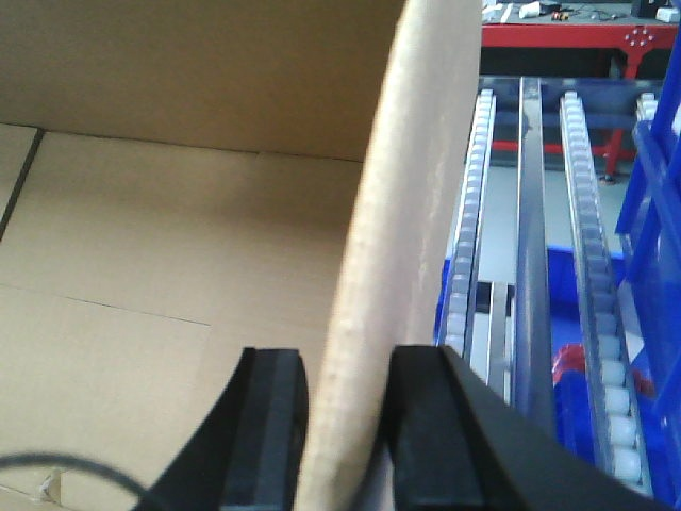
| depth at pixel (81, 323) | 14.4 in |
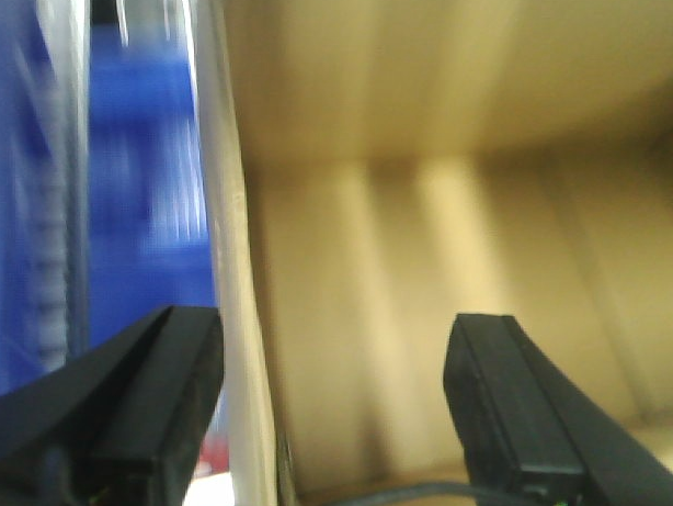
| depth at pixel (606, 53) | 14.3 in |
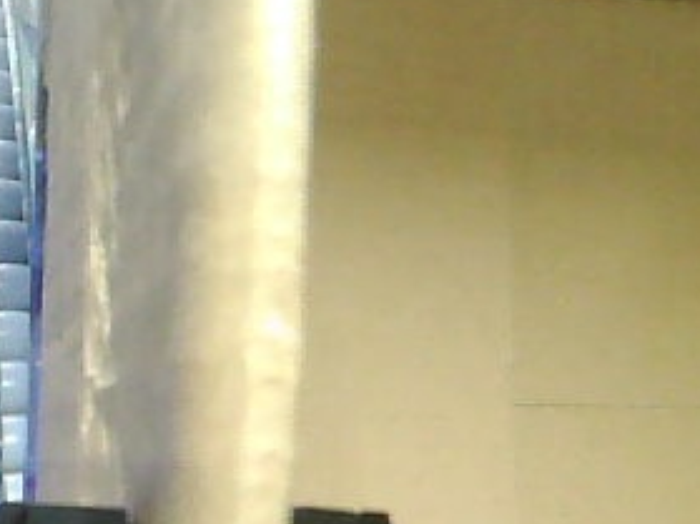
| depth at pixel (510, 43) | 14.7 in |
